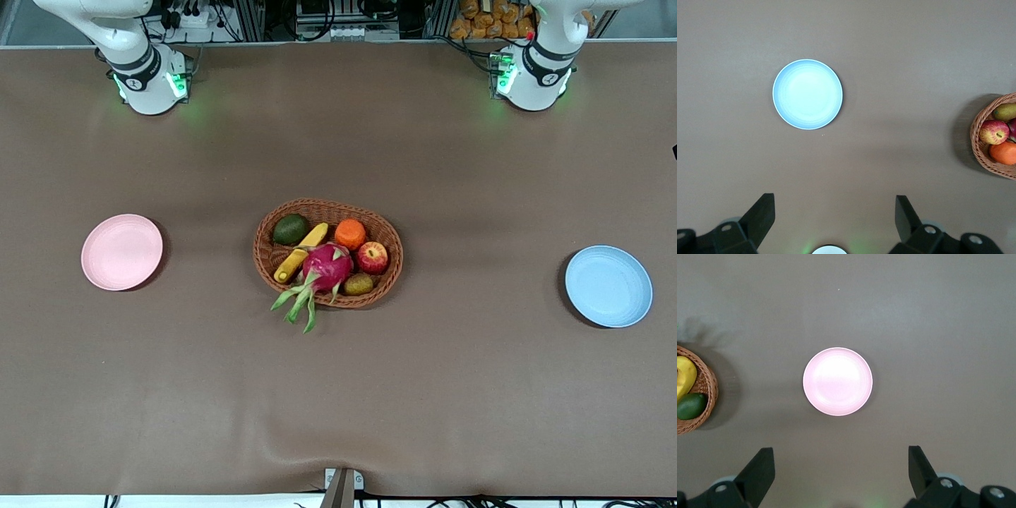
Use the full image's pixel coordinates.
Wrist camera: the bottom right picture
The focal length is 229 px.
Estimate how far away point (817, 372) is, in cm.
65.6
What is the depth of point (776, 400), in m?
0.673
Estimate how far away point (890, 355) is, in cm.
66.2
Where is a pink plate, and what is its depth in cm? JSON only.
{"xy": [837, 381], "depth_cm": 66.3}
